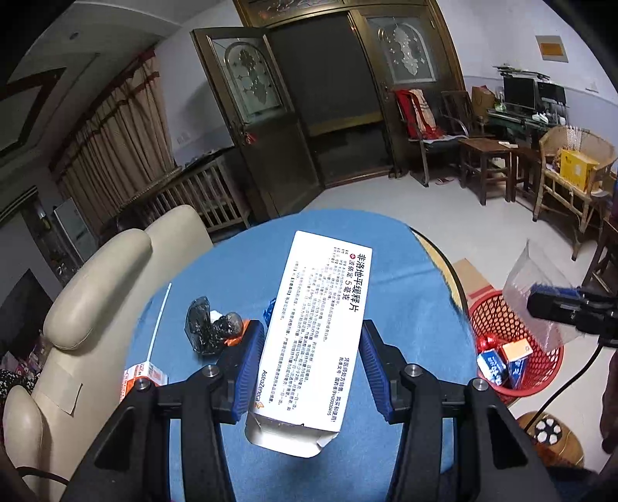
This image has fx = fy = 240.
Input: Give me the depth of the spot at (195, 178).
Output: About 2.04 m
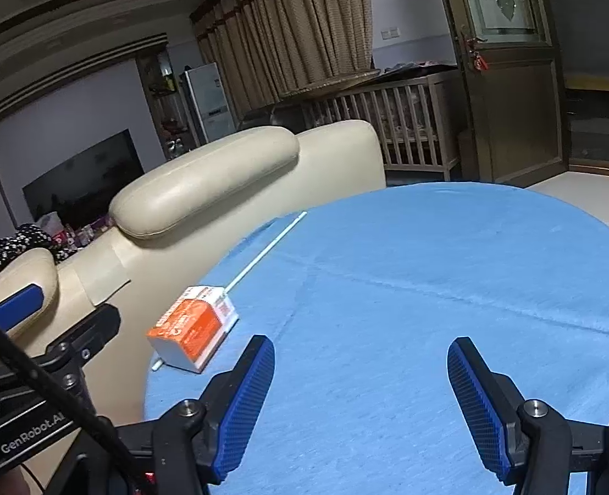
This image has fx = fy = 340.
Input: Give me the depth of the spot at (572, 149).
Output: About 2.10 m
